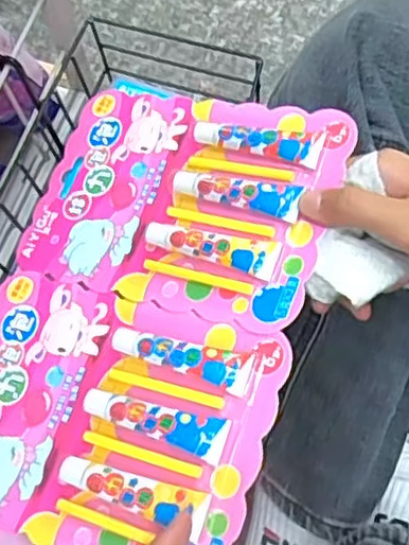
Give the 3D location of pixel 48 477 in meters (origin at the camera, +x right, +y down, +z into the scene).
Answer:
(-0.077, 0.101, 0.351)

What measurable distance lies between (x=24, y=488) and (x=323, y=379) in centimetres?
19.6

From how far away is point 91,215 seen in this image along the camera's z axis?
40.9 centimetres

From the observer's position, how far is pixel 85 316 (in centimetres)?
38.2

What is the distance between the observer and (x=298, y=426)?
1.530 feet

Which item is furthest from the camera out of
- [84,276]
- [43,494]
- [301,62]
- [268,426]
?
[301,62]

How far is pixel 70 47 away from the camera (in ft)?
1.40

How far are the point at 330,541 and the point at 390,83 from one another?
0.987ft

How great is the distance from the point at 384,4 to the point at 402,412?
0.27 metres

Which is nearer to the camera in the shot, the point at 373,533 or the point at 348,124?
the point at 348,124

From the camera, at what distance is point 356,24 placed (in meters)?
0.41

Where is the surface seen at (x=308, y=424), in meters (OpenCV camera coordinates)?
(0.070, 0.101, 0.461)

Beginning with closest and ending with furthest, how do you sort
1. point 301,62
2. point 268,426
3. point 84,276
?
point 268,426 < point 84,276 < point 301,62

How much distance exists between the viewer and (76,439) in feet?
1.15

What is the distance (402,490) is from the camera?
1.536ft

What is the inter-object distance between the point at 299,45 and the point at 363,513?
17.92 inches

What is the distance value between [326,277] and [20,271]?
18.4cm

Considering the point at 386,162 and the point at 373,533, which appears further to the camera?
the point at 373,533

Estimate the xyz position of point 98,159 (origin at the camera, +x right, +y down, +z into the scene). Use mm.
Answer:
(-65, -70, 423)

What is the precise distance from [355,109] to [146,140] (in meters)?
0.13

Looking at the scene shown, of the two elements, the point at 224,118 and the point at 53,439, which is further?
the point at 224,118

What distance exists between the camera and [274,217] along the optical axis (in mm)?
353

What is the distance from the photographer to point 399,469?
1.557 feet
